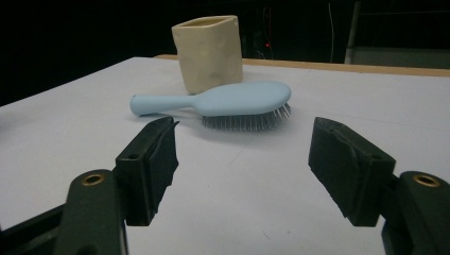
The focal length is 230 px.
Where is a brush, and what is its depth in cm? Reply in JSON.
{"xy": [245, 105], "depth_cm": 24.5}
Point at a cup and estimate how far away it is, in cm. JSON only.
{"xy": [207, 40], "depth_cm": 30.8}
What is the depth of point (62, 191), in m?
0.226
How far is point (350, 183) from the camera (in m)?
0.079
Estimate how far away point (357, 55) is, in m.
1.395
